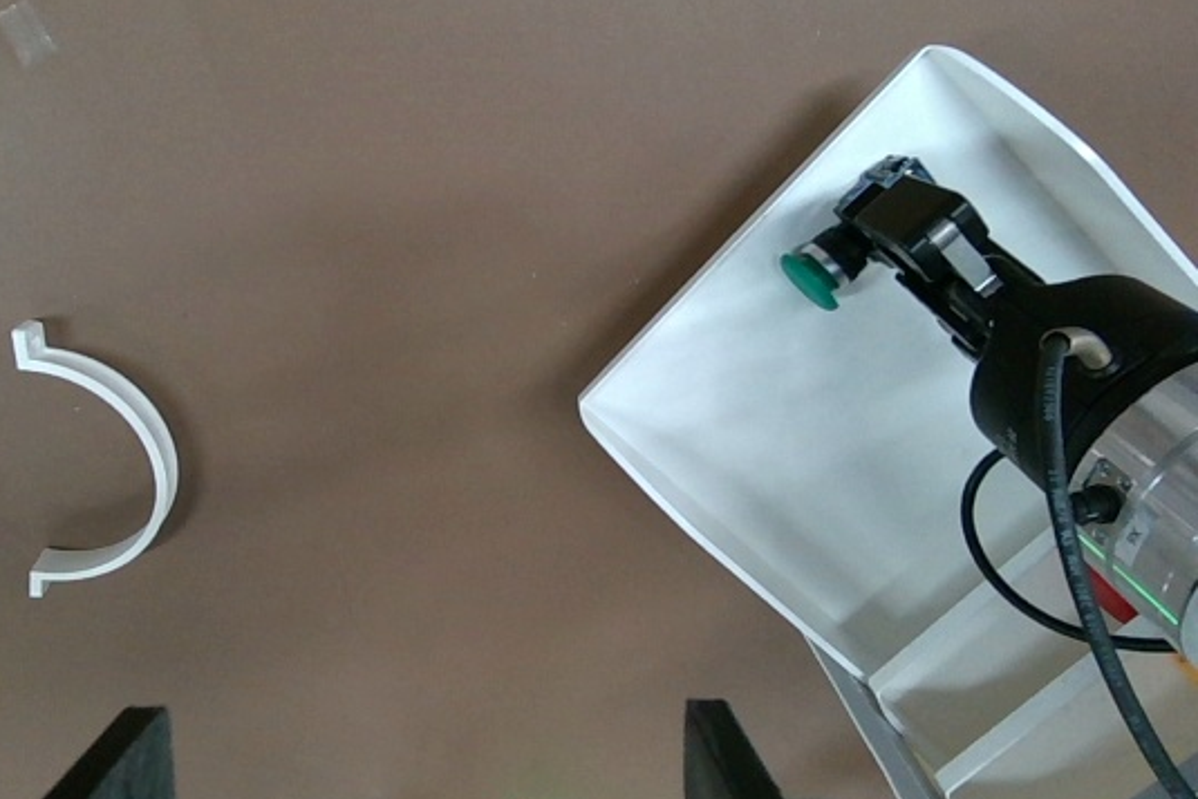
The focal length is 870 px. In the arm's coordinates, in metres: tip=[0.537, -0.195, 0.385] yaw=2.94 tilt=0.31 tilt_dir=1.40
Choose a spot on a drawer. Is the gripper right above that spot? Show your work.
Drawer: at (773, 455)
Going straight down, the gripper lands at: (463, 247)
Gap right in the picture ≈ 0.179 m
Gap up in the picture ≈ -0.109 m
Picture right, in the arm's axes = (cos(yaw), sin(yaw)) = (cos(2.94), sin(2.94)) = (-0.980, 0.200)
Picture up, in the arm's axes = (-sin(yaw), cos(yaw)) = (-0.200, -0.980)
Move = gap right × picture right + gap up × picture up = 0.179 × (-0.980, 0.200) + (-0.109) × (-0.200, -0.980) = (-0.154, 0.143) m
Goal = tip + move = (0.537, -0.195) + (-0.154, 0.143) = (0.383, -0.052) m
Length of the move = √((-0.154)² + 0.143²) = 0.210 m
Lined up (within 0.02 m)? 0.210 ≥ 0.02, so no
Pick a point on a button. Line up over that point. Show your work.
Button: at (811, 276)
Going straight down, the gripper lands at: (463, 247)
Gap right in the picture ≈ 0.177 m
Gap up in the picture ≈ 0.004 m
Picture right, in the arm's axes = (cos(yaw), sin(yaw)) = (cos(2.94), sin(2.94)) = (-0.980, 0.200)
Picture up, in the arm's axes = (-sin(yaw), cos(yaw)) = (-0.200, -0.980)
Move = gap right × picture right + gap up × picture up = 0.177 × (-0.980, 0.200) + 0.004 × (-0.200, -0.980) = (-0.174, 0.031) m
Goal = tip + move = (0.537, -0.195) + (-0.174, 0.031) = (0.363, -0.164) m
Length of the move = √((-0.174)² + 0.031²) = 0.177 m
Lined up already (within 0.02 m)? 0.177 ≥ 0.02, so no
